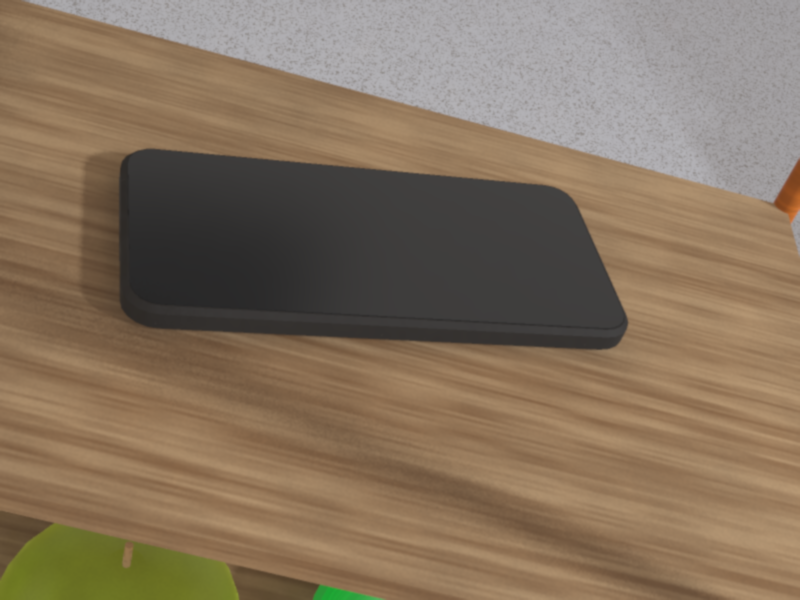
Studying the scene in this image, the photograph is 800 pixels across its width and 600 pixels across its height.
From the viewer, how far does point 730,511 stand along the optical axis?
11.60 inches

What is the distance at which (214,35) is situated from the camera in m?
1.945

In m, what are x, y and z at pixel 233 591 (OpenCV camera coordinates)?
(-0.055, 0.095, 0.378)

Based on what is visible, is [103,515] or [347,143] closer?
[103,515]

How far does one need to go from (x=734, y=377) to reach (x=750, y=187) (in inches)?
69.47

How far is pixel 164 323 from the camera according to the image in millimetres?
290

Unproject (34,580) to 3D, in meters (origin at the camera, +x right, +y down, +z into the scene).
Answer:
(-0.111, 0.085, 0.350)

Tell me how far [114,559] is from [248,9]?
1.793 meters

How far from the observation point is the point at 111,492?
0.253 metres

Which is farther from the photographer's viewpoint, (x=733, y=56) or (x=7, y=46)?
(x=733, y=56)

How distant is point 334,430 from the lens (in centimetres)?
28.2

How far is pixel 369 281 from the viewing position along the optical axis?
313mm

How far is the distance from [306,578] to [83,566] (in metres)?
0.123

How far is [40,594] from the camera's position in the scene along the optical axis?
34.7 cm

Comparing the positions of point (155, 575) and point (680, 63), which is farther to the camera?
point (680, 63)

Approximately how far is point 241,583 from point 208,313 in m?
0.188

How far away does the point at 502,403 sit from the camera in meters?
0.303
